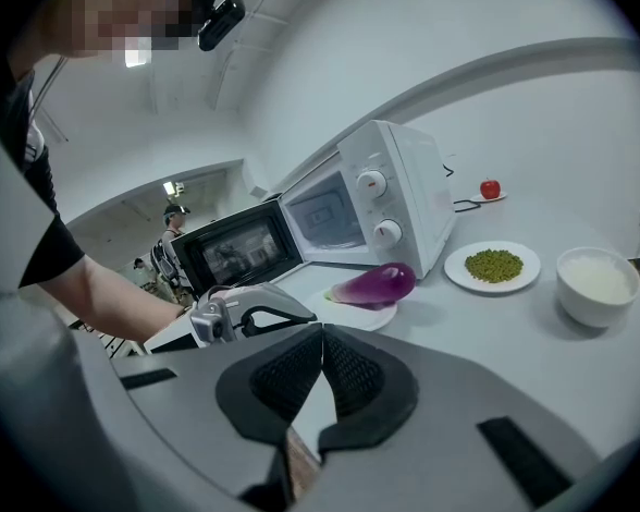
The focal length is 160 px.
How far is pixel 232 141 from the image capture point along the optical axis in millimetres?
2121

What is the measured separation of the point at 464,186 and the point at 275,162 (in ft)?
7.174

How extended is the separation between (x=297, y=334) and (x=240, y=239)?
1.527ft

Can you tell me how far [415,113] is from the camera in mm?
844

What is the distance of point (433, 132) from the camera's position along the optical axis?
0.832 metres

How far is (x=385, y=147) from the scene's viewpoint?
0.177m

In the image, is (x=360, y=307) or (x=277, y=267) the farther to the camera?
(x=277, y=267)

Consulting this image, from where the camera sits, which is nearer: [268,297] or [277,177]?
[268,297]

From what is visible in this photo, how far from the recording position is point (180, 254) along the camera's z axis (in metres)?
0.389

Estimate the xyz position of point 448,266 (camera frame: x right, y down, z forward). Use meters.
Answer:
(0.217, 0.020, 0.235)

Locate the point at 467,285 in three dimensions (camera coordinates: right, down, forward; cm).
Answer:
(20.0, 4.4, 17.7)

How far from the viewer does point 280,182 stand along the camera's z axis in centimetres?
220.5

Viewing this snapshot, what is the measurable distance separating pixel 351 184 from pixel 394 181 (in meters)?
0.110

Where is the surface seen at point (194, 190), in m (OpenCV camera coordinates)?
(-3.447, -1.742, 3.694)

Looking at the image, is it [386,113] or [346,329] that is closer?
[346,329]

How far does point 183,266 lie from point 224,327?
0.362 m

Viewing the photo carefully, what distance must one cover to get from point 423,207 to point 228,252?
511 mm

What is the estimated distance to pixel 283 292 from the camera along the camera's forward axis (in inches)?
8.27

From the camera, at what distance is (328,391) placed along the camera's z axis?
0.486 ft

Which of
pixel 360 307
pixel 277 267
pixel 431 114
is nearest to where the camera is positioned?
pixel 360 307

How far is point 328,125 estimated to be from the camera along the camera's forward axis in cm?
126.2

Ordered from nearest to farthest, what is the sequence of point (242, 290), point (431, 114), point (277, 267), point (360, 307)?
1. point (242, 290)
2. point (360, 307)
3. point (277, 267)
4. point (431, 114)

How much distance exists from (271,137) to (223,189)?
2.653m
